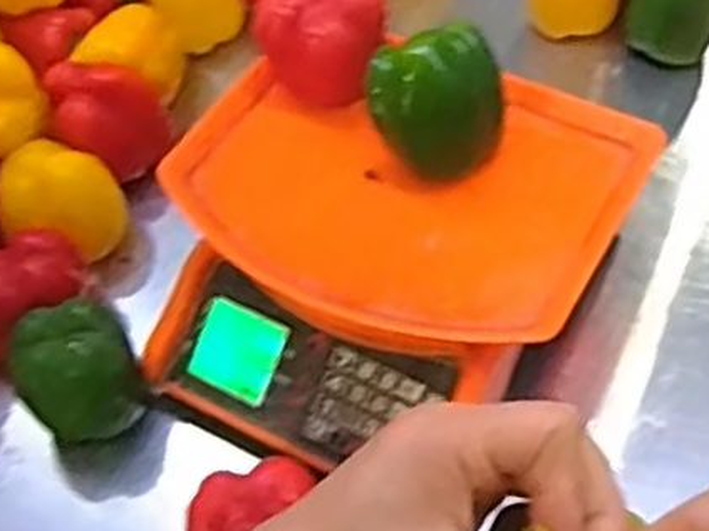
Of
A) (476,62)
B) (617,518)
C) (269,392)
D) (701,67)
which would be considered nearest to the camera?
(617,518)

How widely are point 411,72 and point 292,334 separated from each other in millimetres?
188

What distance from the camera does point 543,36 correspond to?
0.919 m

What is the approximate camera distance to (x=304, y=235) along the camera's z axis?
693mm

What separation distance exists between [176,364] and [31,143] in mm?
216

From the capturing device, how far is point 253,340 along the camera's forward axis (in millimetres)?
697

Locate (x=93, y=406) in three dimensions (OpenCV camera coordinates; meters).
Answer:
(-0.169, 0.092, 0.706)

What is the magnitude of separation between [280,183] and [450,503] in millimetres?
408

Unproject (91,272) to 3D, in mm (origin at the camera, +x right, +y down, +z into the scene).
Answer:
(-198, 5, 818)

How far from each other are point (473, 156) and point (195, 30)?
363mm

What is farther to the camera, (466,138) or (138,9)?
(138,9)

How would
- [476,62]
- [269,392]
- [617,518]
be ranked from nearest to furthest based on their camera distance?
1. [617,518]
2. [476,62]
3. [269,392]

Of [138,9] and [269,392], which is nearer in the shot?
[269,392]

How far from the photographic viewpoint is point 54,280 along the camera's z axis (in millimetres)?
768

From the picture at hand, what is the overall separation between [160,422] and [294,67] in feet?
0.908

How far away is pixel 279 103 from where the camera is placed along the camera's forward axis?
29.73 inches

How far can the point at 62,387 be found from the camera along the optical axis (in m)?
0.694

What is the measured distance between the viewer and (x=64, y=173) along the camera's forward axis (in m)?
0.791

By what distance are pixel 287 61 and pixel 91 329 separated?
0.214 m

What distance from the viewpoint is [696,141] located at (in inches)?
32.63

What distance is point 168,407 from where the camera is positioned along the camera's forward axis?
0.761m

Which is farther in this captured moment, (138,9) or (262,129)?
(138,9)

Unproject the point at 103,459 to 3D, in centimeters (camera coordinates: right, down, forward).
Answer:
(-17.8, 13.8, 77.1)
